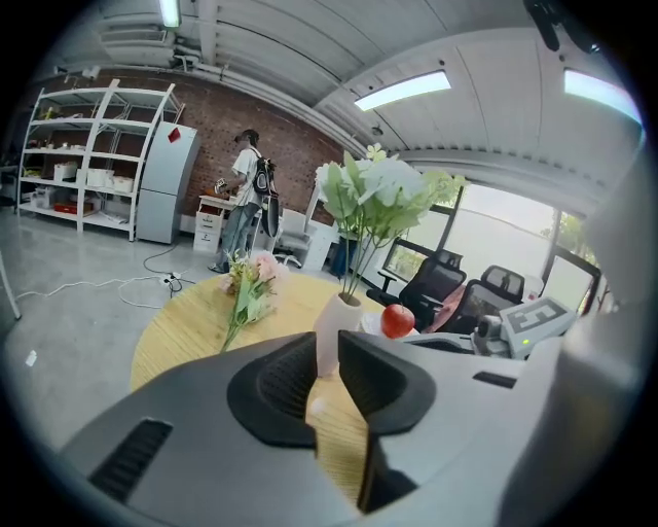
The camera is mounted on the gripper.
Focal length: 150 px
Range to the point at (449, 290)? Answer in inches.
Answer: 44.2 in.
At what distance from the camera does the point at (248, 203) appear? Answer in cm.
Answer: 140.8 cm.
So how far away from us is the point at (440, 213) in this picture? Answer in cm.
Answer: 238.1 cm.
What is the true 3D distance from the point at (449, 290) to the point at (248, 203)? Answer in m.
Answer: 2.050 m.
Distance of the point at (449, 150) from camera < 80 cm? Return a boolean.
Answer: False
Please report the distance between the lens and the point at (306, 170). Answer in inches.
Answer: 103.9 in.
